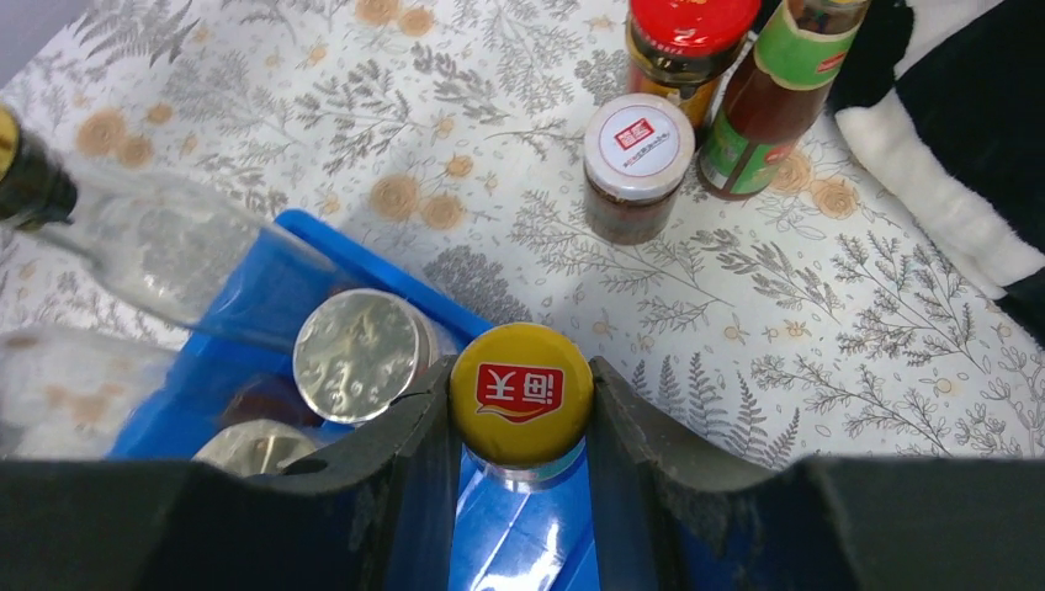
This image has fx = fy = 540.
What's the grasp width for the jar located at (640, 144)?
around 0.056 m
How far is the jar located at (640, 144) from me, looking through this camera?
around 0.296 m
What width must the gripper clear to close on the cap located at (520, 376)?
around 0.031 m
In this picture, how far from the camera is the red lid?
around 0.264 m
